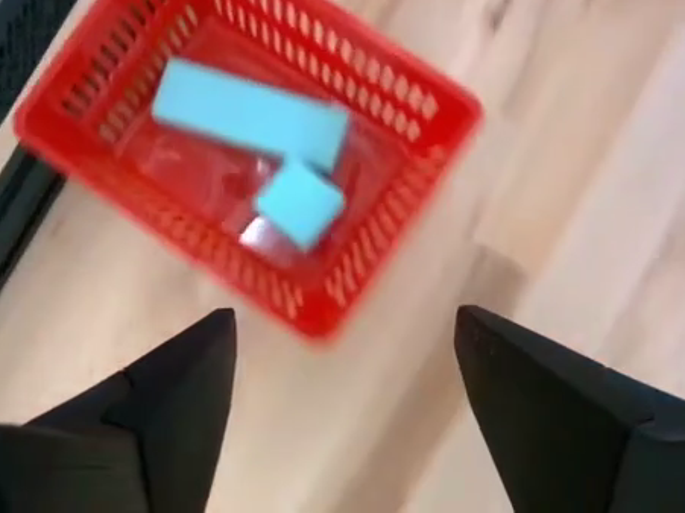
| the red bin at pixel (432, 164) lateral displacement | 4 centimetres to the right. |
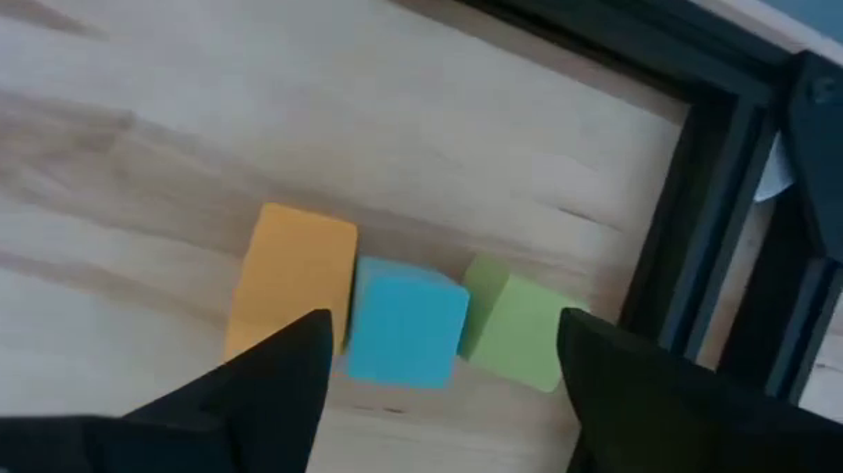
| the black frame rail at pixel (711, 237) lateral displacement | 9 centimetres to the right. |
